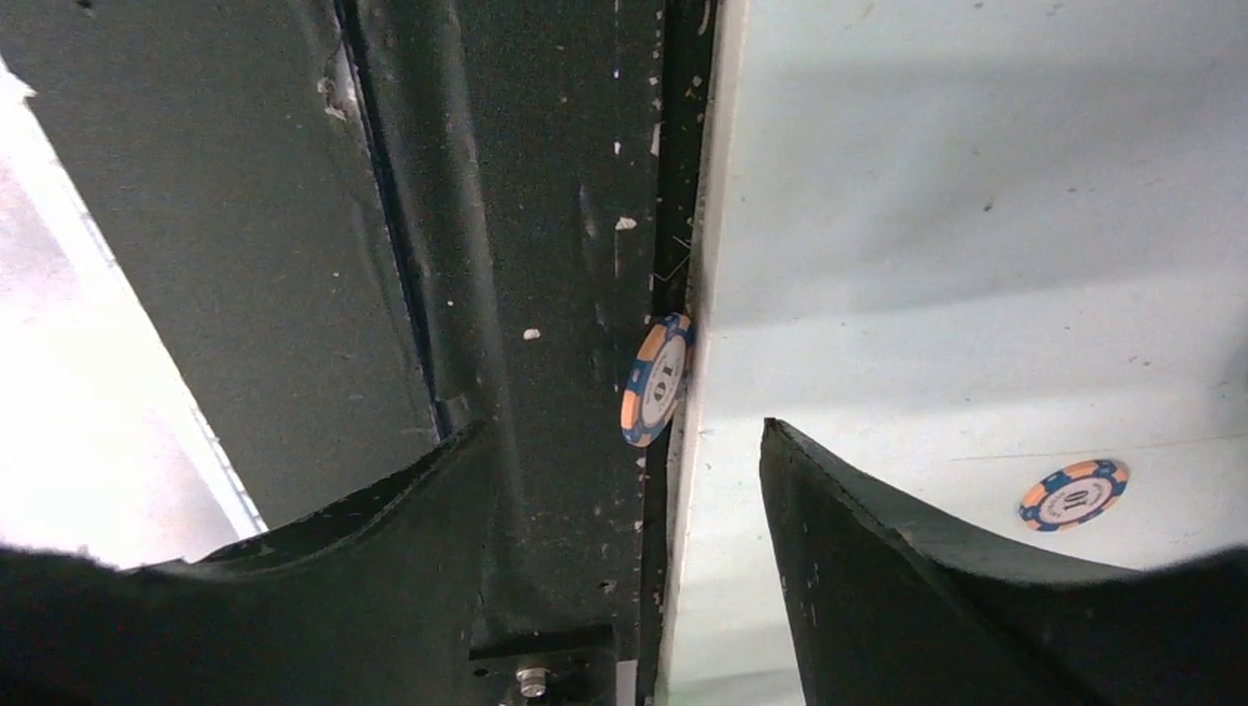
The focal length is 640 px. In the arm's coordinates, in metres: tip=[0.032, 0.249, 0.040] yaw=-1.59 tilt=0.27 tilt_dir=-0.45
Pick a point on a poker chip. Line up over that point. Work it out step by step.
Poker chip: pixel (1080, 491)
Where the gripper would land: (615, 353)
Error right in the picture ≈ 0.181 m
Error up in the picture ≈ -0.086 m
Picture right, in the arm's axes = (cos(yaw), sin(yaw)) = (cos(-1.59), sin(-1.59)) = (-0.019, -1.000)
Picture up, in the arm's axes = (-sin(yaw), cos(yaw)) = (1.000, -0.019)
Move = error right × picture right + error up × picture up = 0.181 × (-0.019, -1.000) + (-0.086) × (1.000, -0.019) = (-0.089, -0.179) m
Target = tip + move = (0.032, 0.249) + (-0.089, -0.179) = (-0.057, 0.070) m
Distance to move = √((-0.089)² + (-0.179)²) = 0.200 m
Lined up to begin with (within 0.02 m)? 0.200 ≥ 0.02, so no
